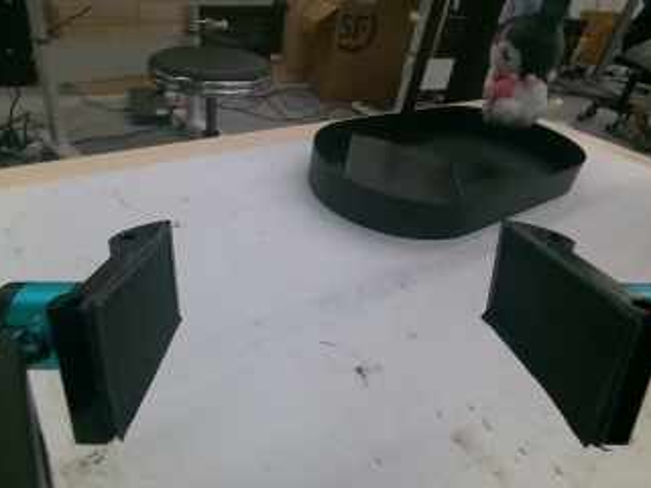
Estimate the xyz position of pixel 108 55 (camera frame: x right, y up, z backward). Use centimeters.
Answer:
(-79.2, 68.8, -154.3)

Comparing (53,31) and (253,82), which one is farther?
(53,31)

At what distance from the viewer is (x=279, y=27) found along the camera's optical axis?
2.570m

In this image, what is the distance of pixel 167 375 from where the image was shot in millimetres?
189

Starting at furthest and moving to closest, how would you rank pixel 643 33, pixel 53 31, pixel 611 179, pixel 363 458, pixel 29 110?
1. pixel 643 33
2. pixel 29 110
3. pixel 53 31
4. pixel 611 179
5. pixel 363 458

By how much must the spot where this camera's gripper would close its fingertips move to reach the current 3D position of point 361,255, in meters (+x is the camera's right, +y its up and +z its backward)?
(0.020, -0.001, -0.176)

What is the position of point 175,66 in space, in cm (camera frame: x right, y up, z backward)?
(-36.3, 43.2, -103.8)

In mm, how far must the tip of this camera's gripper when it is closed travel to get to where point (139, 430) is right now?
114

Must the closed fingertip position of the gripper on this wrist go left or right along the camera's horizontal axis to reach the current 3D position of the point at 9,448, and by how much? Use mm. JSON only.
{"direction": "left", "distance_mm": 37}

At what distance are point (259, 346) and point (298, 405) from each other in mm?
36

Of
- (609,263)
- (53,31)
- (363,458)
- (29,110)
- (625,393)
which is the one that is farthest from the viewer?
(29,110)

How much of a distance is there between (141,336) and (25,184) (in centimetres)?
28.2

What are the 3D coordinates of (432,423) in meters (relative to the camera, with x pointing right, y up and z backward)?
(0.045, -0.077, -0.192)

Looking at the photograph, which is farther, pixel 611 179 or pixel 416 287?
pixel 611 179

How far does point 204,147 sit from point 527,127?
345 mm

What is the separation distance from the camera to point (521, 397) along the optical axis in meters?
0.213

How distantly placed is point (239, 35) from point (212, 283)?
2.595m

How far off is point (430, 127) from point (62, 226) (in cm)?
37.6

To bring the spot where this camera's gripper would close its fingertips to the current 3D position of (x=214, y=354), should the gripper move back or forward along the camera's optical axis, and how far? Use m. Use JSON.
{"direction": "forward", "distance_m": 0.090}

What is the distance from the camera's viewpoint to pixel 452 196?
35.9cm

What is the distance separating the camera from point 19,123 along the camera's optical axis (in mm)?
1692

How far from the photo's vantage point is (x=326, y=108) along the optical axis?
100.83 inches

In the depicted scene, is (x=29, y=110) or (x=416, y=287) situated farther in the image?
(x=29, y=110)

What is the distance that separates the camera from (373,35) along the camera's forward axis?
2.464m

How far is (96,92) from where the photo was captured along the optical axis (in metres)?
2.099

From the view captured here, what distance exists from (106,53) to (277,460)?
1.754 m

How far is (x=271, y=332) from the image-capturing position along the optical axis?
0.221 m
